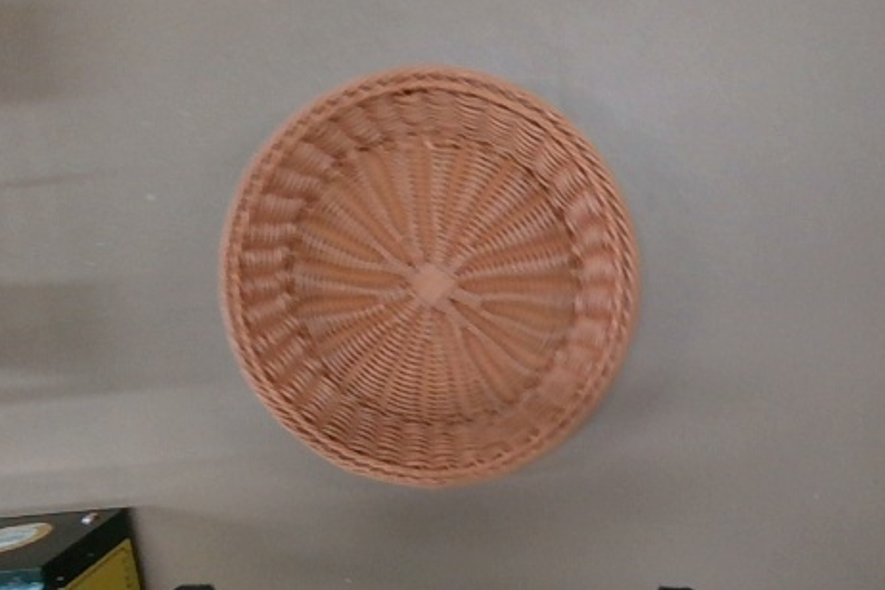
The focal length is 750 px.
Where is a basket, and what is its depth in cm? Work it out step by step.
Location: (430, 263)
Edge pixels: (430, 68), (430, 485)
Apparent size = 485 - 68 = 417 px
True size ~ 29.0 cm
Distance from the camera = focal length * true size / apparent size = 750 * 29.0 / 417 = 52.2 cm
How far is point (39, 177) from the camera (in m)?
0.57
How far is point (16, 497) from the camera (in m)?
0.62
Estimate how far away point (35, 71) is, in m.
0.56
